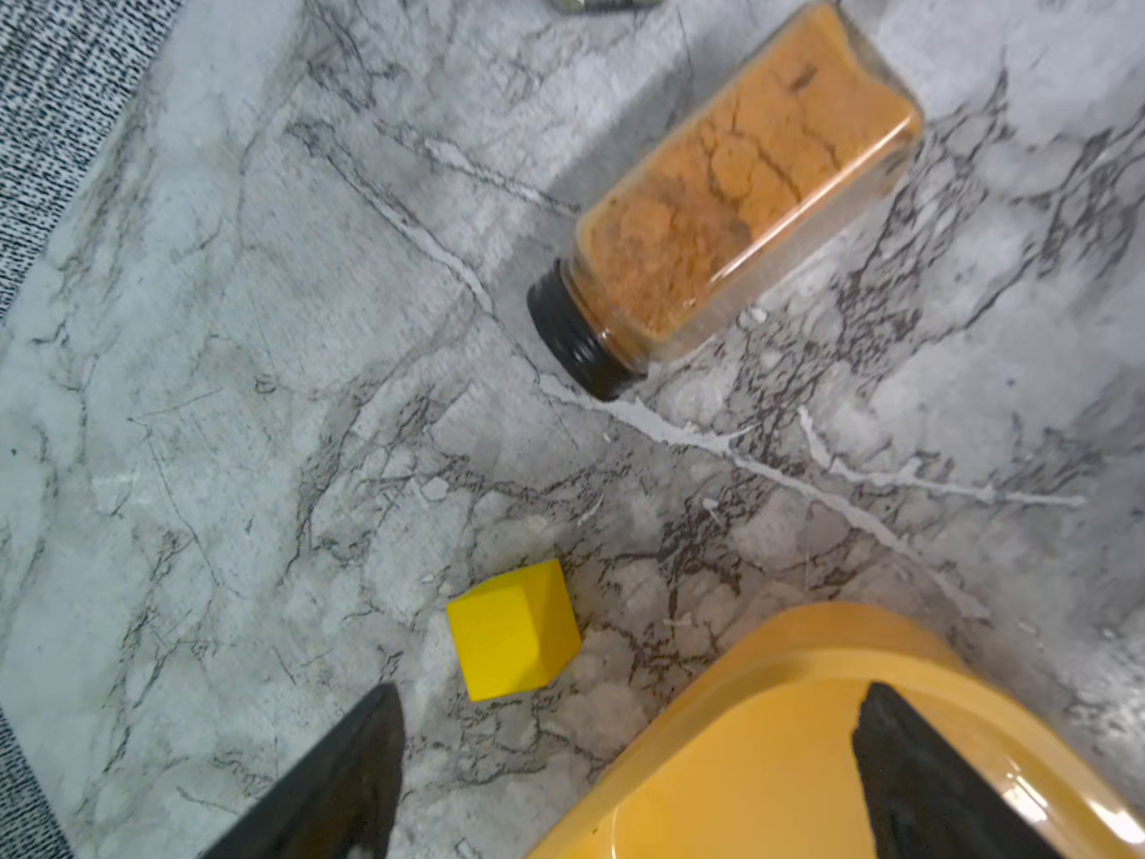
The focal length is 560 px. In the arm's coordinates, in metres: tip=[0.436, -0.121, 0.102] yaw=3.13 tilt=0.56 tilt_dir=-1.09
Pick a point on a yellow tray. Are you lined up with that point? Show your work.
Yellow tray: at (727, 798)
Spot straight below the gripper: (699, 562)
Gap right in the picture ≈ 0.008 m
Gap up in the picture ≈ -0.070 m
Picture right, in the arm's axes = (cos(yaw), sin(yaw)) = (cos(3.13), sin(3.13)) = (-1.000, 0.012)
Picture up, in the arm's axes = (-sin(yaw), cos(yaw)) = (-0.012, -1.000)
Move = gap right × picture right + gap up × picture up = 0.008 × (-1.000, 0.012) + (-0.070) × (-0.012, -1.000) = (-0.007, 0.070) m
New position = tip + move = (0.436, -0.121) + (-0.007, 0.070) = (0.429, -0.051) m
Distance to move = √((-0.007)² + 0.070²) = 0.070 m
Lined up (within 0.02 m)? 0.070 ≥ 0.02, so no
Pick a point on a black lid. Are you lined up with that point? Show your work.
Black lid: at (604, 375)
Spot straight below the gripper: (699, 562)
Gap right in the picture ≈ -0.021 m
Gap up in the picture ≈ 0.057 m
Picture right, in the arm's axes = (cos(yaw), sin(yaw)) = (cos(3.13), sin(3.13)) = (-1.000, 0.012)
Picture up, in the arm's axes = (-sin(yaw), cos(yaw)) = (-0.012, -1.000)
Move = gap right × picture right + gap up × picture up = -0.021 × (-1.000, 0.012) + 0.057 × (-0.012, -1.000) = (0.020, -0.057) m
New position = tip + move = (0.436, -0.121) + (0.020, -0.057) = (0.456, -0.178) m
Distance to move = √(0.020² + (-0.057)²) = 0.060 m
Lined up (within 0.02 m)? 0.060 ≥ 0.02, so no
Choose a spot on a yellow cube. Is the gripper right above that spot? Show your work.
Yellow cube: at (515, 631)
Spot straight below the gripper: (699, 562)
Gap right in the picture ≈ -0.053 m
Gap up in the picture ≈ -0.016 m
Picture right, in the arm's axes = (cos(yaw), sin(yaw)) = (cos(3.13), sin(3.13)) = (-1.000, 0.012)
Picture up, in the arm's axes = (-sin(yaw), cos(yaw)) = (-0.012, -1.000)
Move = gap right × picture right + gap up × picture up = -0.053 × (-1.000, 0.012) + (-0.016) × (-0.012, -1.000) = (0.053, 0.015) m
New position = tip + move = (0.436, -0.121) + (0.053, 0.015) = (0.489, -0.106) m
Distance to move = √(0.053² + 0.015²) = 0.055 m
Lined up (within 0.02 m)? 0.055 ≥ 0.02, so no
